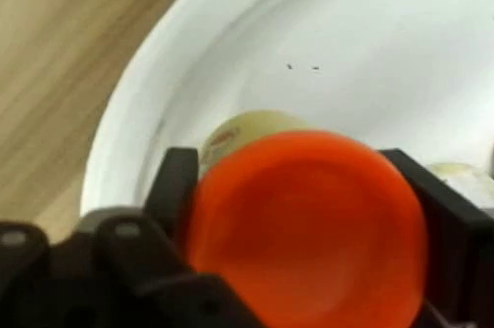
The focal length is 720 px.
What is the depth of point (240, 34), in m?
0.20
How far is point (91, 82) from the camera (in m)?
0.22
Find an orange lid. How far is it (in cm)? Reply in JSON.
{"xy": [304, 225], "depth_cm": 14.4}
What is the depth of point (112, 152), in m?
0.20
